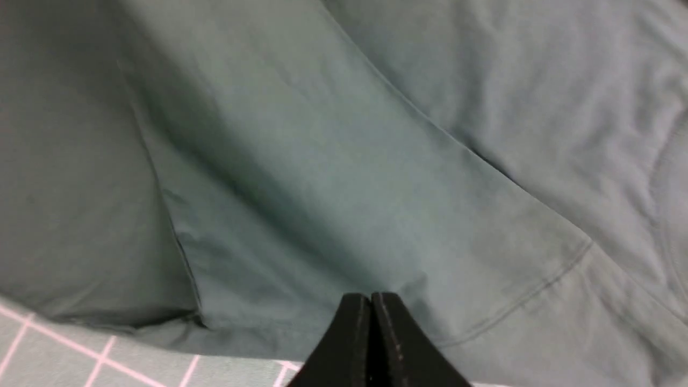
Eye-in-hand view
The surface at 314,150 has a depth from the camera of 29 cm.
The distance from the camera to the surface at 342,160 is 29 cm.
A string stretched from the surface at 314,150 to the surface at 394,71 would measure 7 cm.
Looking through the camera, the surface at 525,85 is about 30 cm away.
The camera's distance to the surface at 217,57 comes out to 30 cm.
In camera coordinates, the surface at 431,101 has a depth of 30 cm.
